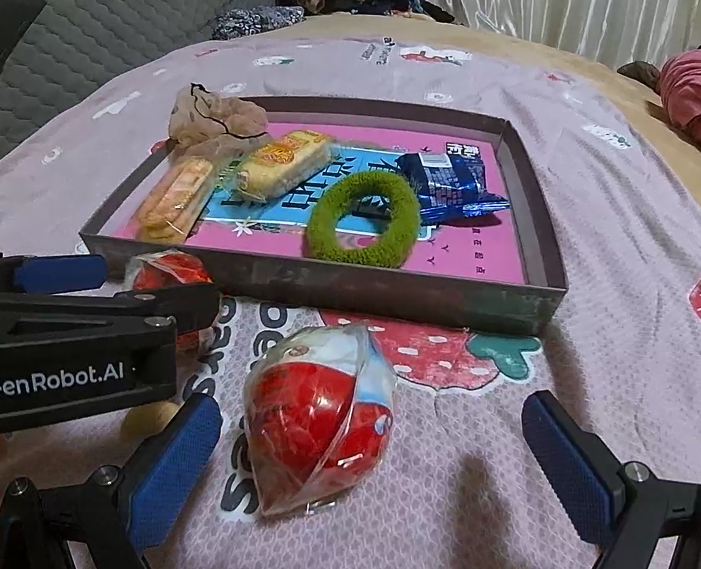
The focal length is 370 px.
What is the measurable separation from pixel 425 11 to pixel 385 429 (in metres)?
2.215

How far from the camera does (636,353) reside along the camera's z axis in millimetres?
157

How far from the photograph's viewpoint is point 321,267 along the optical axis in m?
0.178

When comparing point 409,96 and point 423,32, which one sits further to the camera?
point 423,32

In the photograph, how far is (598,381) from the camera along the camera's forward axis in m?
0.148

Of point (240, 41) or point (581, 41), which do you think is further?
point (581, 41)

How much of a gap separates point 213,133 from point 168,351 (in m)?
0.261

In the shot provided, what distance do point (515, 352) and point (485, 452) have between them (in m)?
0.063

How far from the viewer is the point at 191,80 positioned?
0.486 m

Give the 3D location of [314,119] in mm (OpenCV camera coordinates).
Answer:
(-39, -169, 348)

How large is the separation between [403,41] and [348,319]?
0.739m

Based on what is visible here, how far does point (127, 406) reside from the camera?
0.239ft

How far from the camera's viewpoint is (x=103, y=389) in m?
0.068

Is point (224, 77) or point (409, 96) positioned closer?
point (409, 96)

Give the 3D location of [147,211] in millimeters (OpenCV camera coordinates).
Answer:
(-137, -49, 216)

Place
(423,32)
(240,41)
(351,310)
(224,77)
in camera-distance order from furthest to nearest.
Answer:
(423,32)
(240,41)
(224,77)
(351,310)

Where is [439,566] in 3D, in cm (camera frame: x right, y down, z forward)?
(3.0, 9.9, 9.8)

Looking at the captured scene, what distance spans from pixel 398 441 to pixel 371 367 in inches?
1.77

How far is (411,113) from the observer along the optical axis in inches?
12.92

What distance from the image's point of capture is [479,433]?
139 mm

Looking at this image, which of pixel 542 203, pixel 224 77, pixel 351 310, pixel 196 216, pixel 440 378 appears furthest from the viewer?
pixel 224 77

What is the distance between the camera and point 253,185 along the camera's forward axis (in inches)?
9.33

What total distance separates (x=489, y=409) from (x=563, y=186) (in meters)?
0.232
